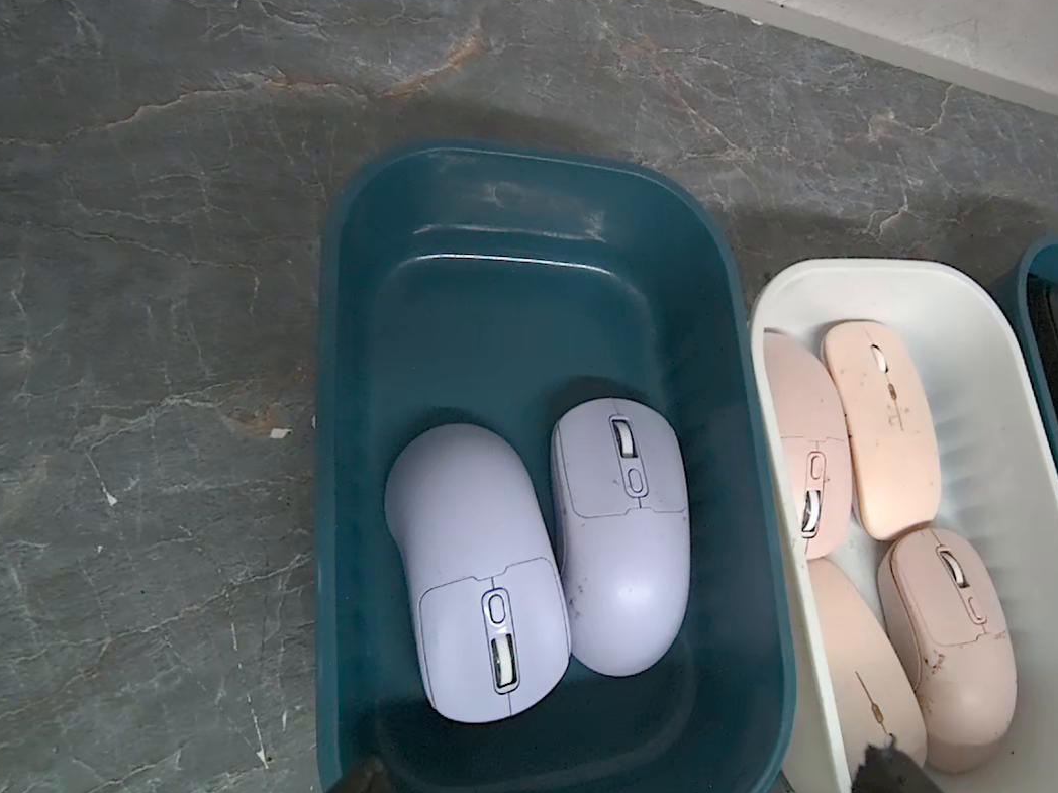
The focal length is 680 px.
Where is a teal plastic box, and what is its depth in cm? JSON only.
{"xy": [529, 280], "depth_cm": 32.6}
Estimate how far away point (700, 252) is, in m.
0.303
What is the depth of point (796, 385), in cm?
32.9
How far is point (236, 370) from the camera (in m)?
0.276
